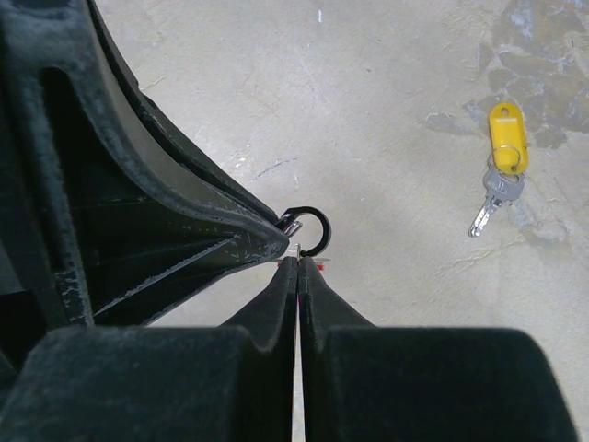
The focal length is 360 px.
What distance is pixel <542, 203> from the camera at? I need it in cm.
I'd say 23.7 cm.

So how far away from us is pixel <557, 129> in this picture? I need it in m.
Estimated at 0.239 m.

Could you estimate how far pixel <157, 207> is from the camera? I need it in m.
0.098 m from the camera.

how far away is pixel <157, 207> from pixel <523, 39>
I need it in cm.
Around 27.0 cm.

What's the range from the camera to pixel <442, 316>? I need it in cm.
The depth is 23.8 cm.

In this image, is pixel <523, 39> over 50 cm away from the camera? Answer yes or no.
No

